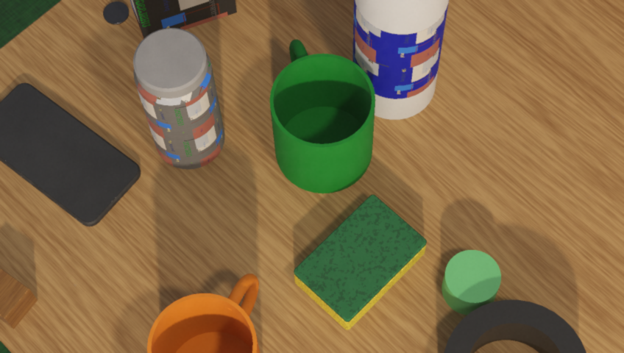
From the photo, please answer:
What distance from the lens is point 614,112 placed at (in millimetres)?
1090

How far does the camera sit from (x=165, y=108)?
961 millimetres

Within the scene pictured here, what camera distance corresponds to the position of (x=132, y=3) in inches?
42.73

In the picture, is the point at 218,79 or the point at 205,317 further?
the point at 218,79

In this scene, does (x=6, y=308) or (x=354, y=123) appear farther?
(x=354, y=123)

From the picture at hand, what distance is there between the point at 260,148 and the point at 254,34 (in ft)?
0.384

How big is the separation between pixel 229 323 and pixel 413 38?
272 millimetres

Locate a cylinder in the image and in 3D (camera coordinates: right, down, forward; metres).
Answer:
(470,281), at (0.130, 0.086, 0.992)

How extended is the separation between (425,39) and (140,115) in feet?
0.926

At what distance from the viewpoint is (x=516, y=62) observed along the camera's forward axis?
3.648 ft

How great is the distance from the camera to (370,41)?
982mm

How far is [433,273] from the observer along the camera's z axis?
3.383 feet

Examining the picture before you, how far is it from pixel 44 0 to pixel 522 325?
1.519 meters

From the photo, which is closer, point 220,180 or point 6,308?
point 6,308

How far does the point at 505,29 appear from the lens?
3.696ft

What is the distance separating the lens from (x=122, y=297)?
1028 millimetres

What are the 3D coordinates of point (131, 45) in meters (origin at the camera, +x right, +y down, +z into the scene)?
(-0.168, -0.122, 1.127)

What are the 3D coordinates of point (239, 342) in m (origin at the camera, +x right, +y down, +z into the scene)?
(-0.060, 0.138, 1.006)

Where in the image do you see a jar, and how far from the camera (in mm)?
(179, 98), 955 mm
